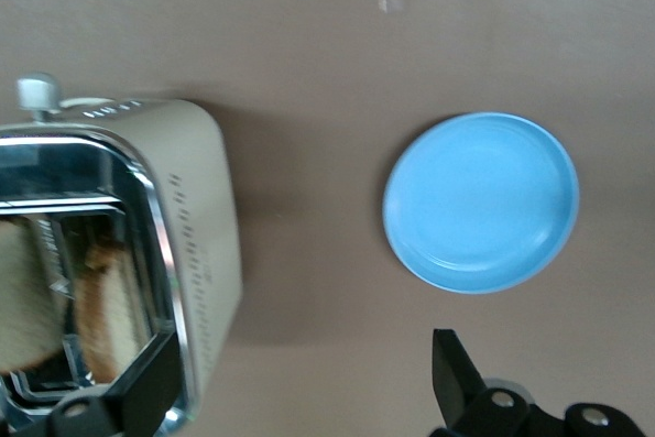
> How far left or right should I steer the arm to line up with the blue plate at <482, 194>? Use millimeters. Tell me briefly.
Just about 165 mm right.
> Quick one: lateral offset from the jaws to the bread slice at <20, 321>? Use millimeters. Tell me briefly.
Roughly 198 mm left.
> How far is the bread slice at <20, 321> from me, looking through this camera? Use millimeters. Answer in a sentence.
I'd estimate 279 mm.
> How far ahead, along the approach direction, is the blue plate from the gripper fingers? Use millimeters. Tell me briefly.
The blue plate: 290 mm.
